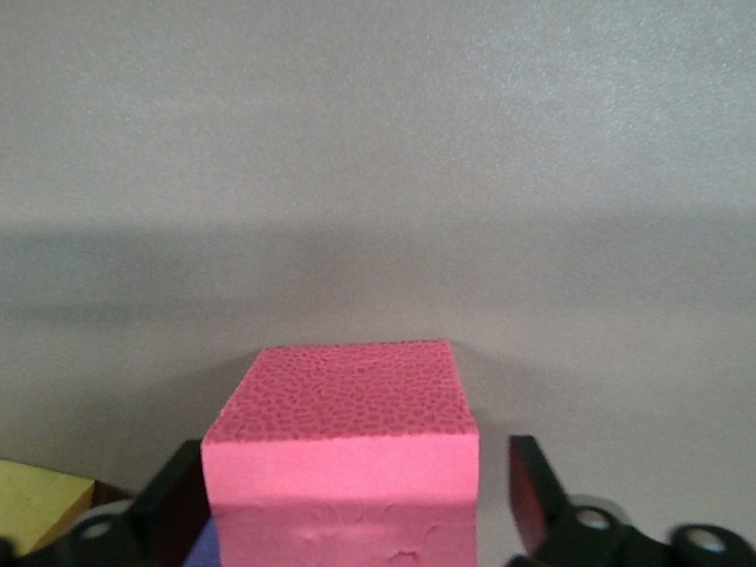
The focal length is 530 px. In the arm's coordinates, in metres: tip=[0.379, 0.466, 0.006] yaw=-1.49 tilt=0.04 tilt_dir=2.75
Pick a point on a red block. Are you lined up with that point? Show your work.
Red block: pixel (342, 445)
Where the gripper would land: (360, 448)
Offset right in the picture ≈ 0.001 m
Offset up in the picture ≈ 0.030 m
Picture right, in the arm's axes = (cos(yaw), sin(yaw)) = (cos(-1.49), sin(-1.49)) = (0.081, -0.997)
Picture up, in the arm's axes = (-sin(yaw), cos(yaw)) = (0.997, 0.081)
Move = offset right × picture right + offset up × picture up = 0.001 × (0.081, -0.997) + 0.030 × (0.997, 0.081) = (0.030, 0.001) m
Goal = tip + move = (0.379, 0.466) + (0.030, 0.001) = (0.409, 0.467) m
Distance to move = √(0.030² + 0.001²) = 0.030 m
Lined up (within 0.02 m)? 0.030 ≥ 0.02, so no
